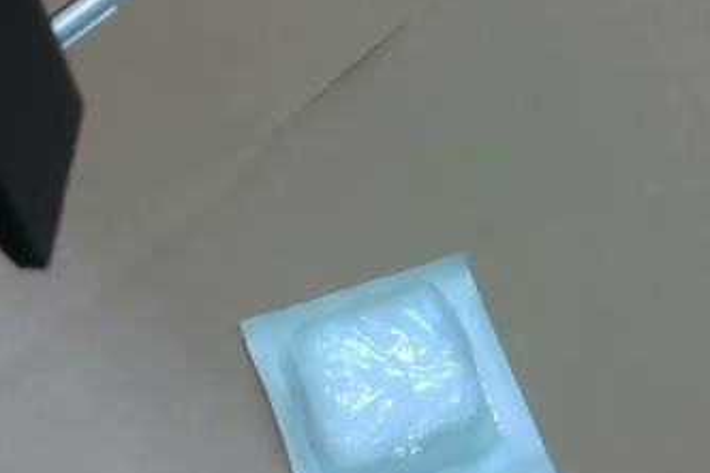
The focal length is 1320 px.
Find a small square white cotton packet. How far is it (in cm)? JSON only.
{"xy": [418, 452], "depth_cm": 37.7}
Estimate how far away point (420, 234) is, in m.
0.425
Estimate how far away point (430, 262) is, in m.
0.421
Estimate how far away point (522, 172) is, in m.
0.436
